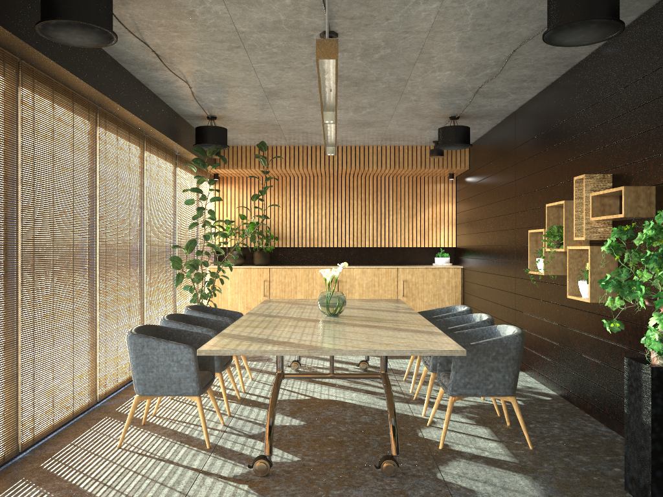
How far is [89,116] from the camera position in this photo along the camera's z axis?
5701 millimetres

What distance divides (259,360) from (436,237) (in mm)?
5125

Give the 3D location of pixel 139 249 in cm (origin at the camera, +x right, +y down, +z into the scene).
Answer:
(-238, 1, 713)

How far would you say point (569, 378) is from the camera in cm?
602

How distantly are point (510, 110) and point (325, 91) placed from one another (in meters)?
4.10

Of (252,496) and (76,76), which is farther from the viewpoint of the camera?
(76,76)

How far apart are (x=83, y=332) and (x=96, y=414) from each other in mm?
804

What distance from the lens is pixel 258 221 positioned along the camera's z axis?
11.2m

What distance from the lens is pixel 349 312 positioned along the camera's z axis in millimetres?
6100

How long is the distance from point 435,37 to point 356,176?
21.1ft

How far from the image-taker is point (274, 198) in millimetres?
11836

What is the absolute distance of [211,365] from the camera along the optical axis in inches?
205

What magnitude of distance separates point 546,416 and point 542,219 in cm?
239

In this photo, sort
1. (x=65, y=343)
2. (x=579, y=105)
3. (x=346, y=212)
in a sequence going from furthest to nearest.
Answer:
(x=346, y=212) > (x=579, y=105) > (x=65, y=343)

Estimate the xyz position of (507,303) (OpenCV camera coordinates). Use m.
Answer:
(2.51, 0.79, 8.18)

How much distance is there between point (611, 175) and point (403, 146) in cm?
576

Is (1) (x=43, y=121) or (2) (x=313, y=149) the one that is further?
(2) (x=313, y=149)

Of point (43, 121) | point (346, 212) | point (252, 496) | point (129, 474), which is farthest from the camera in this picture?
point (346, 212)

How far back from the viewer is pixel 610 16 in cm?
368

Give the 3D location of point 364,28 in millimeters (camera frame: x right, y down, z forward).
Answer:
(279, -1881, 4898)

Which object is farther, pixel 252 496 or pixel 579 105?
pixel 579 105

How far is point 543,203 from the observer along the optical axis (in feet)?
22.2

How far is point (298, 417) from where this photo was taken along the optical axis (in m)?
5.47
